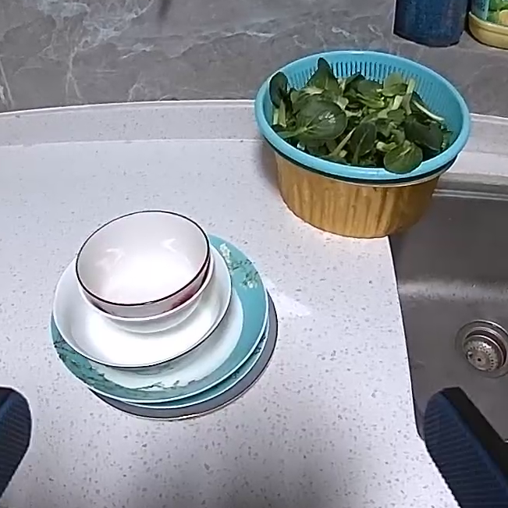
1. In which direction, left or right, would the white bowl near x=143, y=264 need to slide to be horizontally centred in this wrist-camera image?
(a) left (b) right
b
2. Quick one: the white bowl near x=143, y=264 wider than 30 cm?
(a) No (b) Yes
a
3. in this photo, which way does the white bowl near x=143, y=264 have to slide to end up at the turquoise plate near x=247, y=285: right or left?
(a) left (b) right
b
